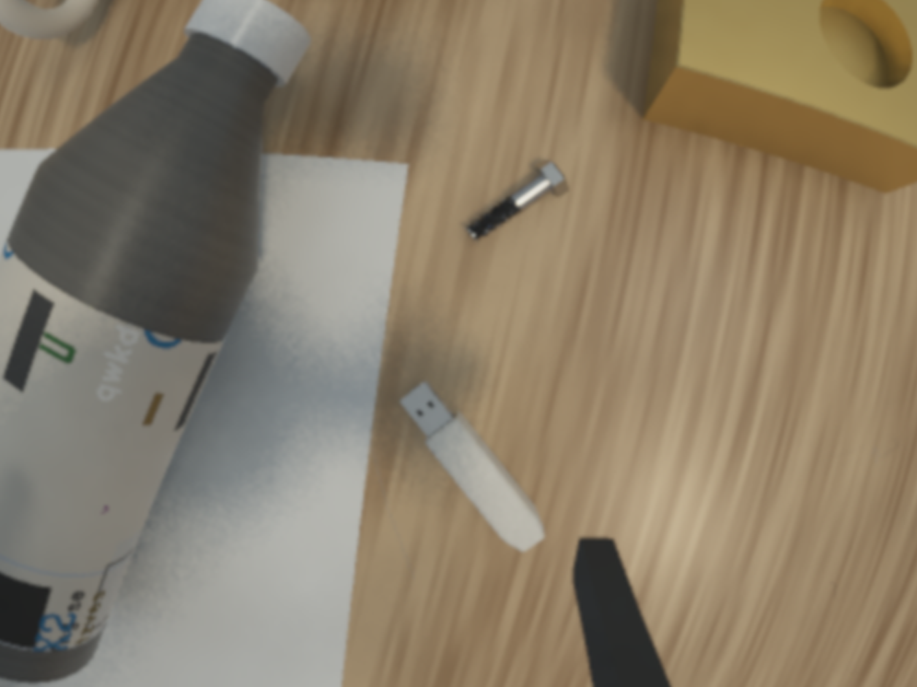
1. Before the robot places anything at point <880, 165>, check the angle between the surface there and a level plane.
90 degrees
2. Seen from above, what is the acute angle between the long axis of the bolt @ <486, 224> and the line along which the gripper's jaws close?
36 degrees
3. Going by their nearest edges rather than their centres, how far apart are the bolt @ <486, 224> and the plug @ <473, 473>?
4 centimetres
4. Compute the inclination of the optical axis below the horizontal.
85 degrees
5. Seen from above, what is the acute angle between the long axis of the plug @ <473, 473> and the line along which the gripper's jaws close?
51 degrees
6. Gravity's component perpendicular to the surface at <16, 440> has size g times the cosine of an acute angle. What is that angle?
18 degrees
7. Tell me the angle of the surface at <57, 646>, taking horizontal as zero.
65 degrees
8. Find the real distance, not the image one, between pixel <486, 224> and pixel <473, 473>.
6 centimetres
